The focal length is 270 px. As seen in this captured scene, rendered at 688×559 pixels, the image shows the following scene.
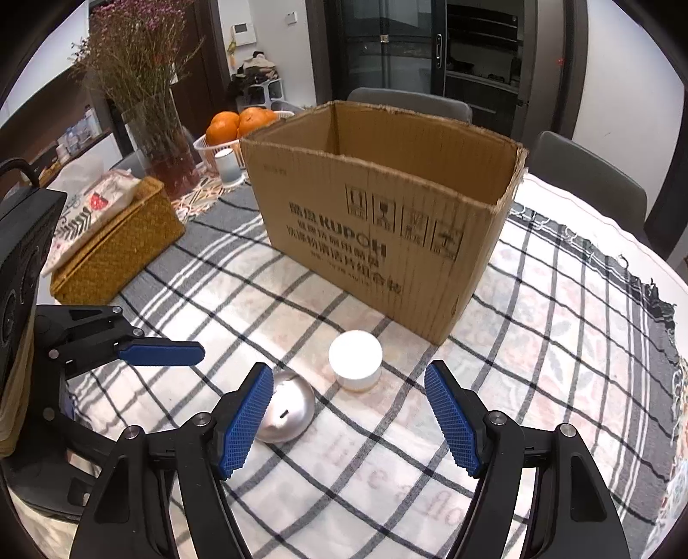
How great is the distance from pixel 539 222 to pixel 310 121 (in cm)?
37.6

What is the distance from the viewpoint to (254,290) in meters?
0.28

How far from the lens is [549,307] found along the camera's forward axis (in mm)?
243

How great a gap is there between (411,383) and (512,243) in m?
0.25

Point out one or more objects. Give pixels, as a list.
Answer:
- woven yellow basket [116, 245]

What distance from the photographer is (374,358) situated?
0.613 ft

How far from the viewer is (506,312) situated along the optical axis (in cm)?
24.5

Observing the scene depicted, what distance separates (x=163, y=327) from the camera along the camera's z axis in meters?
0.26

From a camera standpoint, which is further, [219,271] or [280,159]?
[219,271]

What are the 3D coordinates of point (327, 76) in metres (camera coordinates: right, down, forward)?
(-0.139, -1.454, 1.304)

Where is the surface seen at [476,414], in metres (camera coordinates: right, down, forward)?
(0.043, 0.040, 0.076)

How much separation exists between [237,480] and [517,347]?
11.07 inches

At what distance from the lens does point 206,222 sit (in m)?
0.38

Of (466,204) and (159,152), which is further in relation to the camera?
(159,152)

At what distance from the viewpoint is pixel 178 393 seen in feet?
0.69

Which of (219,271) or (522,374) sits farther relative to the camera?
(219,271)

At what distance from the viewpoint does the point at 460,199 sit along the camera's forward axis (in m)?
0.12

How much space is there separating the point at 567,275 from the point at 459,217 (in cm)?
28.3
